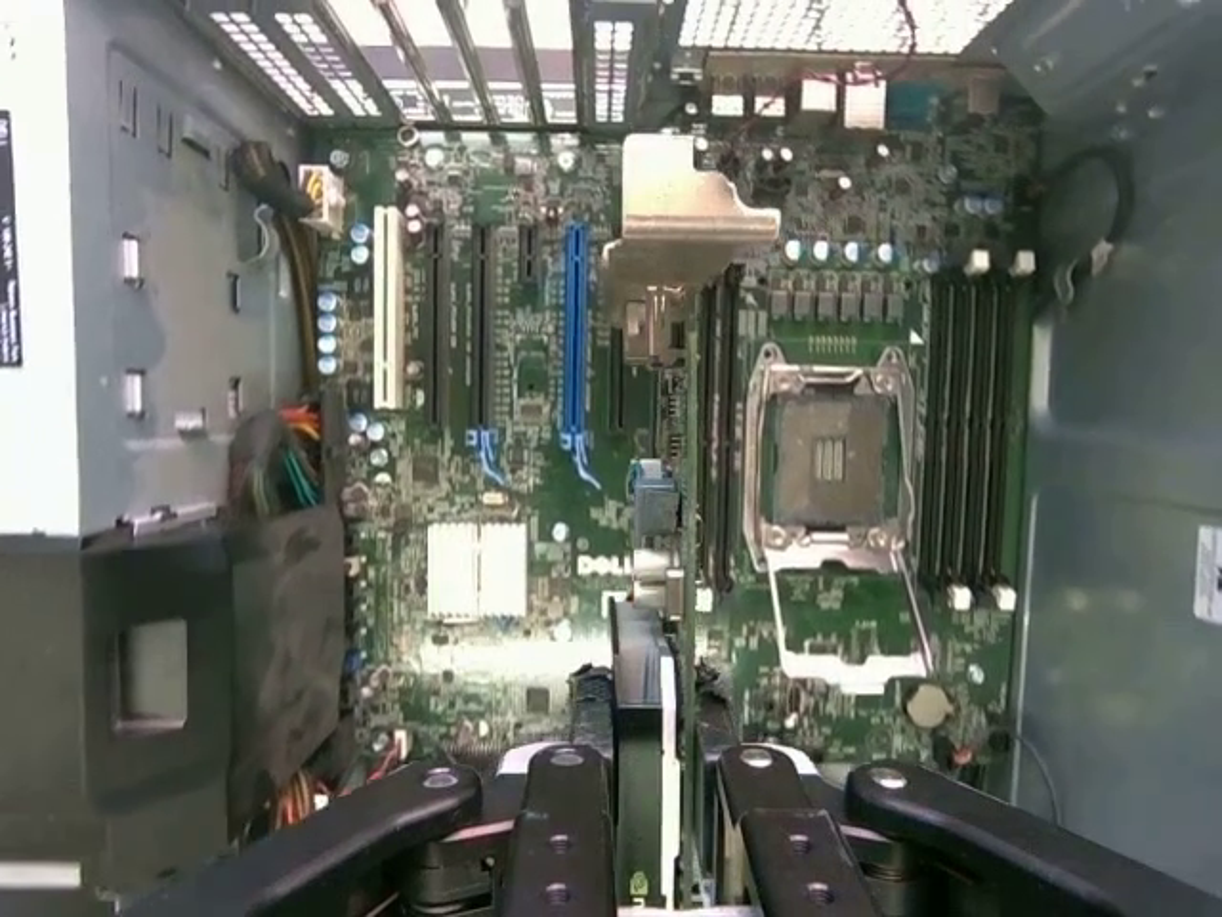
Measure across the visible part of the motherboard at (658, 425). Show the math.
Physical span ≈ 30.2 cm
Endpoints: (349, 423), (1021, 428)
Span in the image = sqrt((1021 - 349)^2 + (428 - 423)^2) = 672 px
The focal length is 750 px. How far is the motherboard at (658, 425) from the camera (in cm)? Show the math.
Depth = focal length * physical span / span in the image = 750 * 30.2 / 672 = 33.7 cm
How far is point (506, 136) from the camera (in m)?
0.331
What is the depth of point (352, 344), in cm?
33.4
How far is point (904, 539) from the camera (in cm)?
34.2
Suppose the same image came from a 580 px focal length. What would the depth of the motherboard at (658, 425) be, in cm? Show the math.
Depth = focal length * physical span / span in the image = 580 * 30.2 / 672 = 26.1 cm
